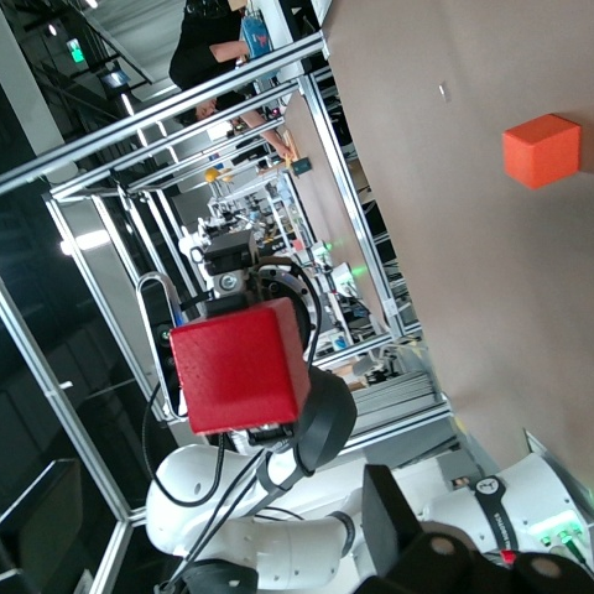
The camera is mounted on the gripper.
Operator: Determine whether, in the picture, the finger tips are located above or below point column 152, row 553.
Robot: above
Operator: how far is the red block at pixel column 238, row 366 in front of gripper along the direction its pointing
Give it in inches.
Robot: 3.1
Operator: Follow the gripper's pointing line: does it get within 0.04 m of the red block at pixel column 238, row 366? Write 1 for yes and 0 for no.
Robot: 1
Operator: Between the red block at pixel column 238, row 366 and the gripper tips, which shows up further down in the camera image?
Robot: the gripper tips
